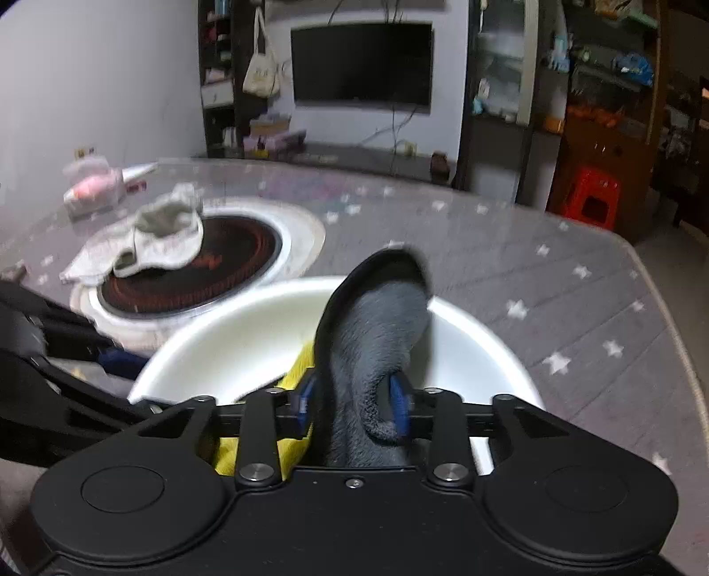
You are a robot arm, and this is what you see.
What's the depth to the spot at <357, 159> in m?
2.03
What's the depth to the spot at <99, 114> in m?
1.38
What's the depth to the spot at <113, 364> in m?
0.16
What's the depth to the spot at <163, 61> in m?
1.65
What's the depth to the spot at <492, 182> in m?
1.95
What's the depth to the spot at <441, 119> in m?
1.97
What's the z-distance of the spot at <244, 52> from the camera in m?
1.91
